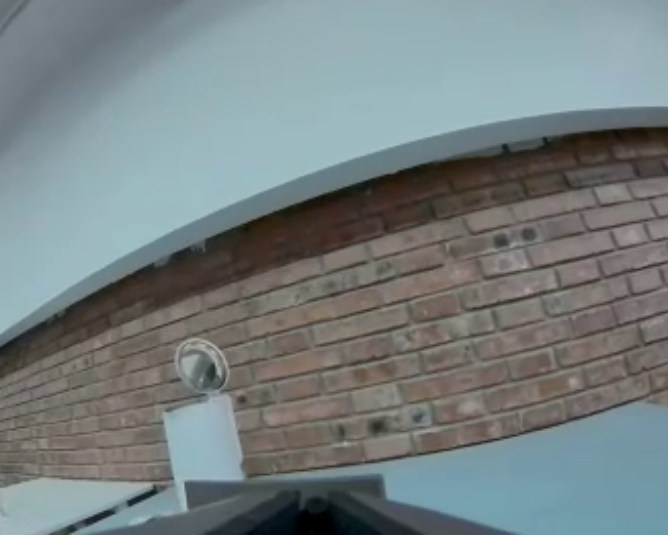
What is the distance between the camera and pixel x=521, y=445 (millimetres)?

Approximately 485 millimetres.

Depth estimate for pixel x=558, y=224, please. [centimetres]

It's about 65.8 centimetres away.

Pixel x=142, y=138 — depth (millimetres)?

That's 863 millimetres.

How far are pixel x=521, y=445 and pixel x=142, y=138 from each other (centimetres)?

About 126.4 centimetres.

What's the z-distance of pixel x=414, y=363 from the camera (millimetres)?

It's 642 millimetres away.

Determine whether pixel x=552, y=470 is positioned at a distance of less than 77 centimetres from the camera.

yes

